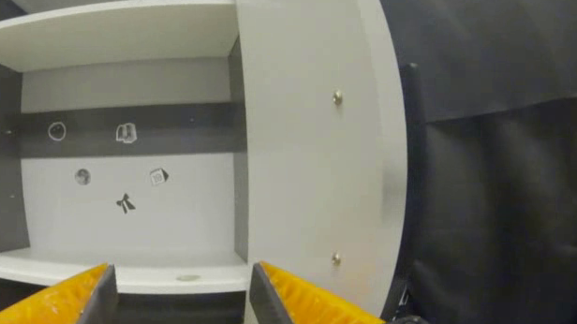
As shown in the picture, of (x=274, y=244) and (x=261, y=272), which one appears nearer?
(x=261, y=272)

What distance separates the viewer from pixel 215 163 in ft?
1.869

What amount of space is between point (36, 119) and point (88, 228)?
29.2 cm

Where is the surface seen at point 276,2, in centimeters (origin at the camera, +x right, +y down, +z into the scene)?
(0.1, -14.1, 20.8)

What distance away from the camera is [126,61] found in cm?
49.6

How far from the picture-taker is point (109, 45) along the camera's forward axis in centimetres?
39.7

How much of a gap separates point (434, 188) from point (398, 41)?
22.71 inches

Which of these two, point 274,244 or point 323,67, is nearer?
point 323,67

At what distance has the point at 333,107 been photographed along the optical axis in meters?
0.158

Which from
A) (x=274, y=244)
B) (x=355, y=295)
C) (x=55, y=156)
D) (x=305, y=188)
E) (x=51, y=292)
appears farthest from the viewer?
(x=55, y=156)

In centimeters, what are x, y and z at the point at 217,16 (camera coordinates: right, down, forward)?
(-8.3, -23.0, 36.5)

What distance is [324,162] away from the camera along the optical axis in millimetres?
173

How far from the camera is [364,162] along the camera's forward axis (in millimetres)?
135

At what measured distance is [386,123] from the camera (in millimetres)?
123

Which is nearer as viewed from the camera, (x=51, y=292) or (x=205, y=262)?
(x=51, y=292)

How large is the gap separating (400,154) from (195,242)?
534 mm

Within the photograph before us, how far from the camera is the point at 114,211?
51.7 cm

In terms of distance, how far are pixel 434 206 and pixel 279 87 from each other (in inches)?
34.88

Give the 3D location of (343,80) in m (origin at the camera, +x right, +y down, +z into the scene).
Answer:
(0.030, -0.045, 0.145)

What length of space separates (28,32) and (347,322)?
50.1 centimetres

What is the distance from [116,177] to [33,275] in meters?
0.288

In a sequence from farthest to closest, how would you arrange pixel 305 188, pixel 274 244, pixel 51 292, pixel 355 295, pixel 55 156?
1. pixel 55 156
2. pixel 274 244
3. pixel 305 188
4. pixel 355 295
5. pixel 51 292

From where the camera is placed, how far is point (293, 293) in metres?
0.123
